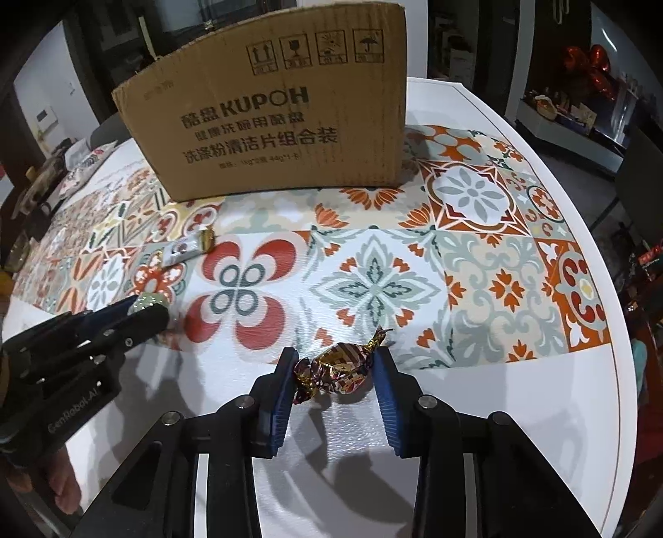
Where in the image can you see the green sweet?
(146, 301)

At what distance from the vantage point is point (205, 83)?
0.115 m

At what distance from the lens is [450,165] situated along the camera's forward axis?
0.212 m

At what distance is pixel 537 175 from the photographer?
0.663ft

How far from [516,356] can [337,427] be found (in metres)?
0.111

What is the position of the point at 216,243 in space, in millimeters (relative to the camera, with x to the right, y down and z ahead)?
(-95, -33, 188)

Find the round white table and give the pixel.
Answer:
(560,414)

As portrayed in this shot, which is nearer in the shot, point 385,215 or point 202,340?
point 202,340

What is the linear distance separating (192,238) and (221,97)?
112 mm

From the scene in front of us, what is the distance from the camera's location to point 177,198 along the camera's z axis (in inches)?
8.64

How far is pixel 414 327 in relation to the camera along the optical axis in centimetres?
13.9

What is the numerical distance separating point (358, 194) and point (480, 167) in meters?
0.136

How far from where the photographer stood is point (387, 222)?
0.588 ft

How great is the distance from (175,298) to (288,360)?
0.396ft

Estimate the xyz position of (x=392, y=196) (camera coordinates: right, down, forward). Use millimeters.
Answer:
(46, -71, 194)

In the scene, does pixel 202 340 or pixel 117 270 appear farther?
pixel 117 270

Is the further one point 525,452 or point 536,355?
point 536,355

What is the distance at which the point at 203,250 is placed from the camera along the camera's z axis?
18.1 cm

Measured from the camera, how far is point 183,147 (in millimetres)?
163
